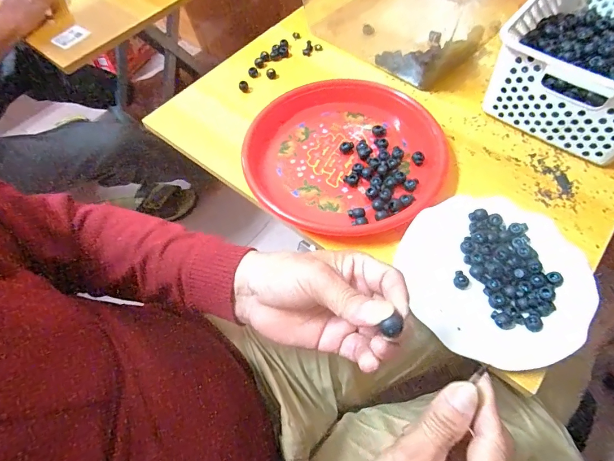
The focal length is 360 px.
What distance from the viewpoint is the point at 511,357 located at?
1.080 ft

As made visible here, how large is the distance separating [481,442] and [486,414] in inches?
0.66

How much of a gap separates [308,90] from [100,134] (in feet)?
1.480

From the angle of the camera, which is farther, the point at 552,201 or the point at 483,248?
the point at 552,201

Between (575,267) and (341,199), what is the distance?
0.257 m

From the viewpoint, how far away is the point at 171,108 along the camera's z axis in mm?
555

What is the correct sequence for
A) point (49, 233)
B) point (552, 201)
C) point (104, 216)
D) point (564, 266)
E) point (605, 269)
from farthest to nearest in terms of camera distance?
point (605, 269) > point (552, 201) > point (564, 266) > point (104, 216) > point (49, 233)

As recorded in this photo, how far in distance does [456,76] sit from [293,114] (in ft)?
0.850

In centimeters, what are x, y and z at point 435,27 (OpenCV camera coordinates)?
(21.9, -34.7, 61.1)

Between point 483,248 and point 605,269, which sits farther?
point 605,269

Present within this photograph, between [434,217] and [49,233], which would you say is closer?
[49,233]

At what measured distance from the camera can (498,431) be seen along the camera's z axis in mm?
216

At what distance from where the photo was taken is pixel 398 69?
0.542 m

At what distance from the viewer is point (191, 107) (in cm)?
56.3

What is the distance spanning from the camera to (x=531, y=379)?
33.6 centimetres

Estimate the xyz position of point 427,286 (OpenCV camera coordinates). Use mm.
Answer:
(125, 58, 370)

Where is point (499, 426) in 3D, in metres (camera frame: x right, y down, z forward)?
(0.118, 0.119, 0.218)

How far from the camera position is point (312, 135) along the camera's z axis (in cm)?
49.4

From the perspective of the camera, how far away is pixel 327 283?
0.795ft

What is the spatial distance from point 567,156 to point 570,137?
0.031 m

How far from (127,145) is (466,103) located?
24.52 inches

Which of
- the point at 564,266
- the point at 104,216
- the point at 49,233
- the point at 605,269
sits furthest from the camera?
the point at 605,269

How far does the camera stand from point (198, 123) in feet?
1.884
